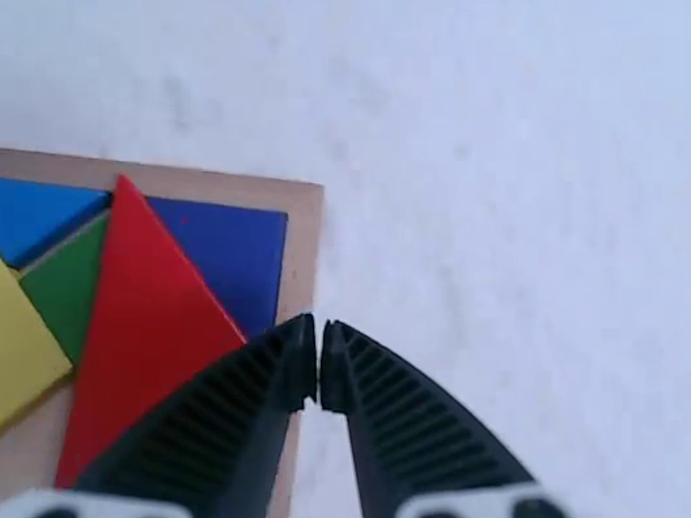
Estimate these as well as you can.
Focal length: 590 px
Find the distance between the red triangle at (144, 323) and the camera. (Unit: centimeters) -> 16.2 cm
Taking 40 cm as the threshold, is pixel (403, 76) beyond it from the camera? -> no
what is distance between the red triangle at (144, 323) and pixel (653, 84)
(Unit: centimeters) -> 17.6 cm
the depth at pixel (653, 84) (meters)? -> 0.194 m
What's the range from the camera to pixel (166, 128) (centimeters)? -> 18.8 cm
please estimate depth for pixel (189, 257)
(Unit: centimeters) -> 16.8 cm
